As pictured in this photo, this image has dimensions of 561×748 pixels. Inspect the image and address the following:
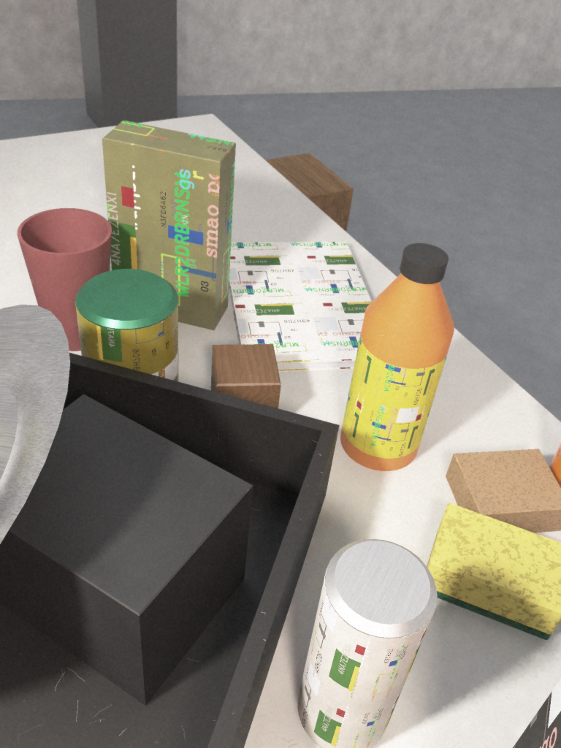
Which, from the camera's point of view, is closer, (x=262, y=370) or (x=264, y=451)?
(x=264, y=451)

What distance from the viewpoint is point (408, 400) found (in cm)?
52.7

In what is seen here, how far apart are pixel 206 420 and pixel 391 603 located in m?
0.23

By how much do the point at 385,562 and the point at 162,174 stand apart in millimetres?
386

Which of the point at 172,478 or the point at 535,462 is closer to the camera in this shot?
the point at 172,478

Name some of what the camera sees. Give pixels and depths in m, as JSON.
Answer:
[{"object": "cup", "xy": [64, 269], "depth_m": 0.585}]

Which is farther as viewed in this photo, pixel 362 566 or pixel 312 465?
pixel 312 465

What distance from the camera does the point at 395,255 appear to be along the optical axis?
217.4cm

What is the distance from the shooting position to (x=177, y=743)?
40.5 cm

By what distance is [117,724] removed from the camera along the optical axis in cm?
41.0

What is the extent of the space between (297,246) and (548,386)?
1.17 metres

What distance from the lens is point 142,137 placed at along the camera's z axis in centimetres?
60.3

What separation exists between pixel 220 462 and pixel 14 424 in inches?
7.43

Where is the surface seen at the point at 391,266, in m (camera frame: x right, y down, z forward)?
(0.320, -0.309, 2.123)

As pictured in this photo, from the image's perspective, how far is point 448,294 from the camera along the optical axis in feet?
6.69

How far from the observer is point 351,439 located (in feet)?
1.88

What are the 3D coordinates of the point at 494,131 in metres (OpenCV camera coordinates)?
(0.866, -0.978, 2.969)

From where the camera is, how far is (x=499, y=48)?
3.24 metres
